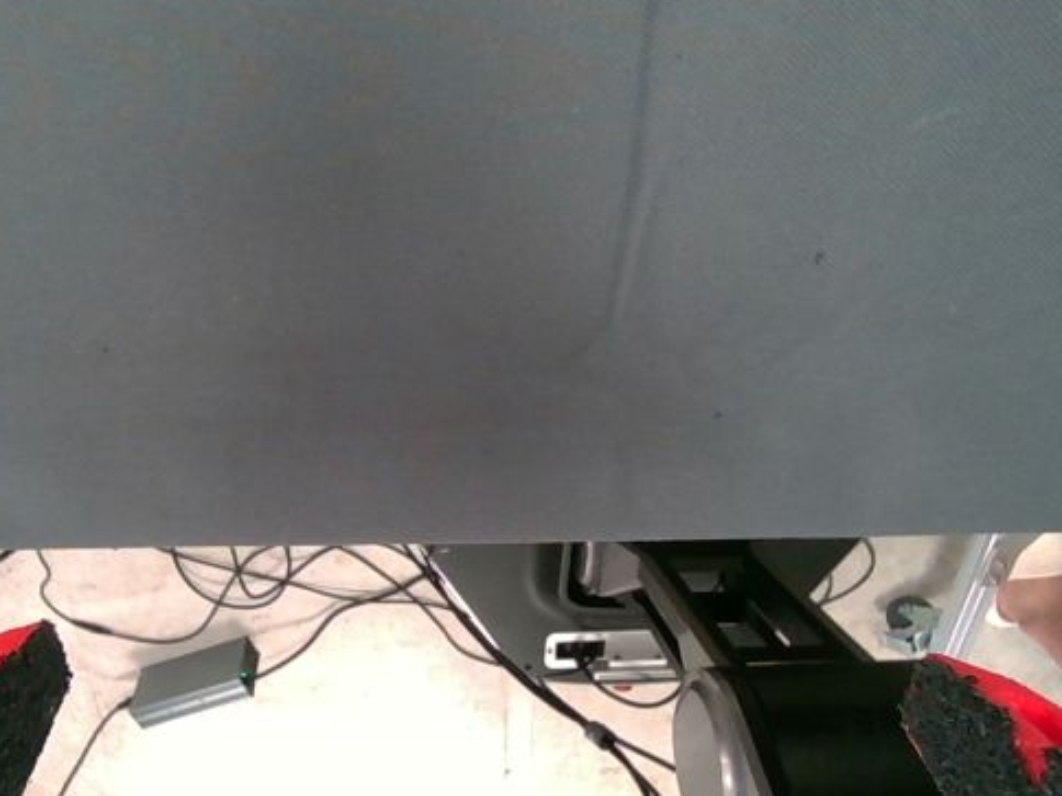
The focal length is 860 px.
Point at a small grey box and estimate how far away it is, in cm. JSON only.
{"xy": [178, 687], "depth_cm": 148.7}
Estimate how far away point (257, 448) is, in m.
0.228
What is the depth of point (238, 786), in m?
1.739
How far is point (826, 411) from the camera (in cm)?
22.7
